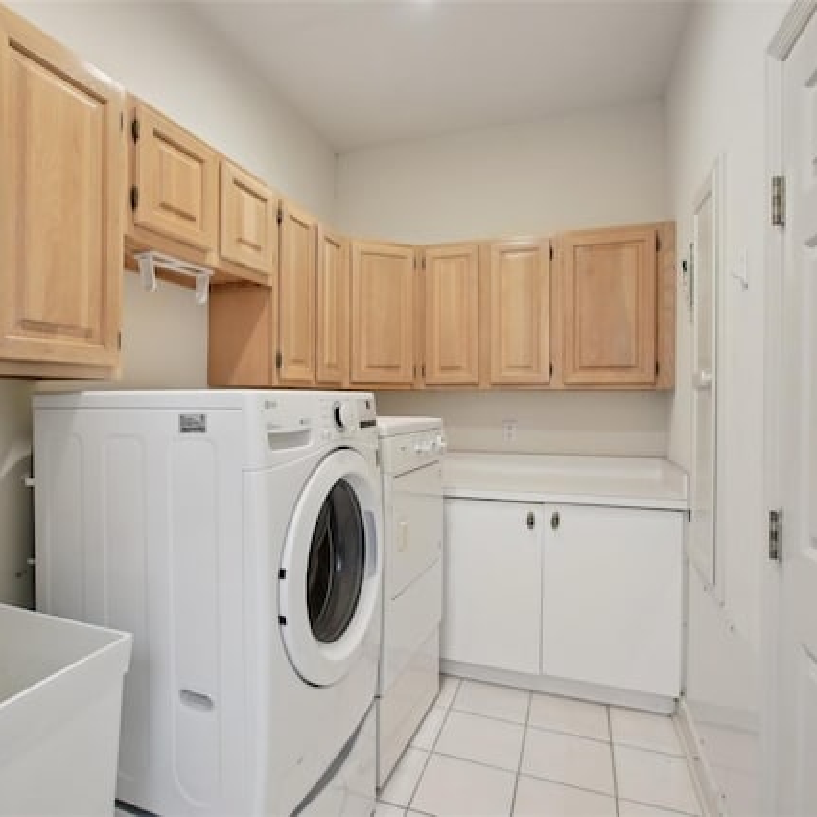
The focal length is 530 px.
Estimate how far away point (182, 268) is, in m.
1.788
